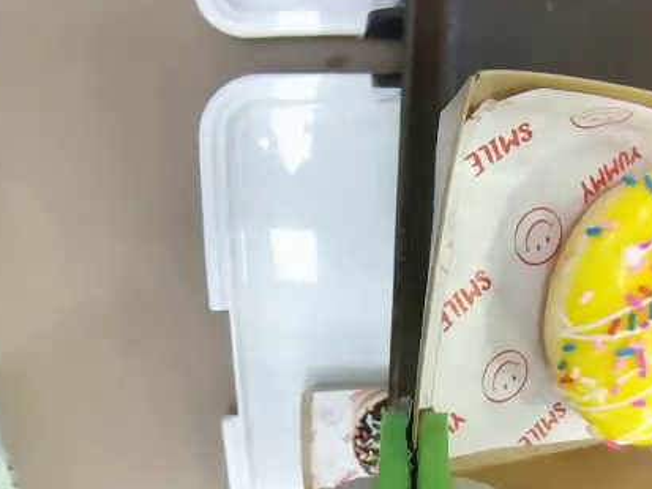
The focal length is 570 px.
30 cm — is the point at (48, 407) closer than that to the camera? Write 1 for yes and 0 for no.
0
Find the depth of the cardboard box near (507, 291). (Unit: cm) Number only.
15.8
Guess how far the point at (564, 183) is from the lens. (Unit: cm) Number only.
15.2
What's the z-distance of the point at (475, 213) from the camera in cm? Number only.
15.2
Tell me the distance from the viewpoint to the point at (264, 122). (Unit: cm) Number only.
42.8
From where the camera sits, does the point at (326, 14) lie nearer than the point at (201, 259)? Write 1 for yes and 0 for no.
1
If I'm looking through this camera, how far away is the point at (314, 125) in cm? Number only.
43.2
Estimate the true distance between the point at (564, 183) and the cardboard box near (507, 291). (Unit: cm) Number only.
3.5
